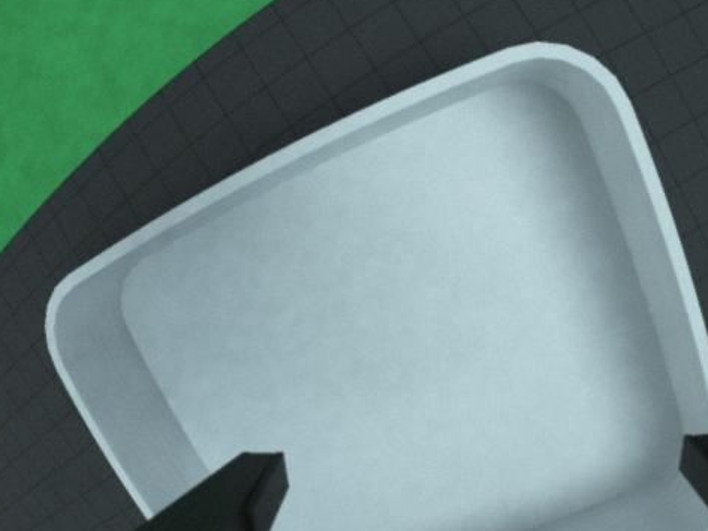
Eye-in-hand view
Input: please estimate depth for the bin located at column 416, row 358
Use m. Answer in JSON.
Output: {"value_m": 0.247}
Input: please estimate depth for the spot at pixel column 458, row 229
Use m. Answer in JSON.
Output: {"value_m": 0.232}
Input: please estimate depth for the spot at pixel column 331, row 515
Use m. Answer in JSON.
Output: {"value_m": 0.272}
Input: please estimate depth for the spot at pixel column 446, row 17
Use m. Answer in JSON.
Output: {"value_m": 0.219}
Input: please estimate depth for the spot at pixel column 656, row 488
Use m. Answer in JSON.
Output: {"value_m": 0.229}
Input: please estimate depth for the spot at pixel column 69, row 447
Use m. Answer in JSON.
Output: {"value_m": 0.300}
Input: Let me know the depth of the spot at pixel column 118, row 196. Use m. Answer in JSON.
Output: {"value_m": 0.262}
